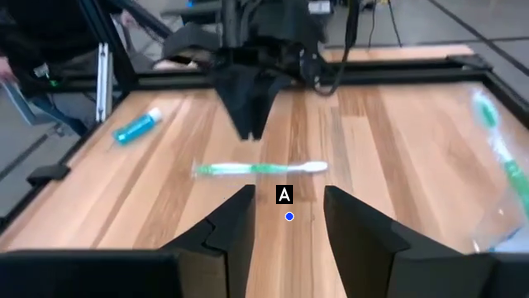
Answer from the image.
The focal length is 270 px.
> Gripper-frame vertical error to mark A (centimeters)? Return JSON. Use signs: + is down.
{"down_cm": 13.7}
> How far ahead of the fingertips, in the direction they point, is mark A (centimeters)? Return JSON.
{"value_cm": 18.4}
